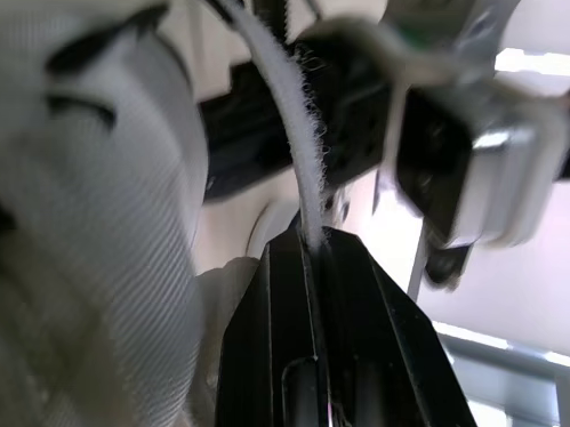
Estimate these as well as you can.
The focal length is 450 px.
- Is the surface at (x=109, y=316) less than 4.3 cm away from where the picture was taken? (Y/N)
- N
